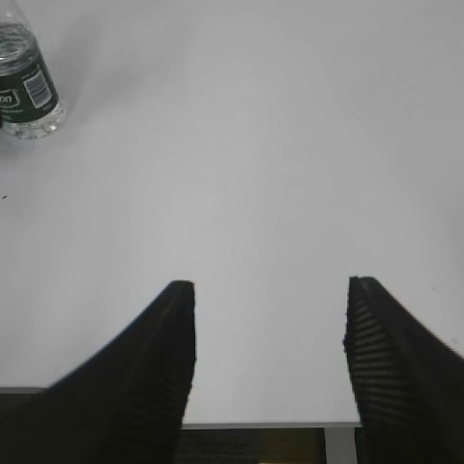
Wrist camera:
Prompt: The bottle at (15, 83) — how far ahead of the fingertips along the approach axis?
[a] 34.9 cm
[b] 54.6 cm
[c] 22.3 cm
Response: [a]

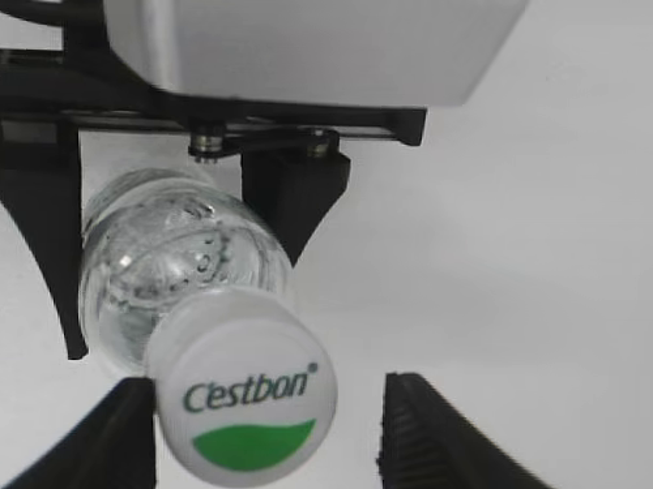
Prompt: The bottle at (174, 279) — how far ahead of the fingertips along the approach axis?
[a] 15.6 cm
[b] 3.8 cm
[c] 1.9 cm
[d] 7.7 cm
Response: [b]

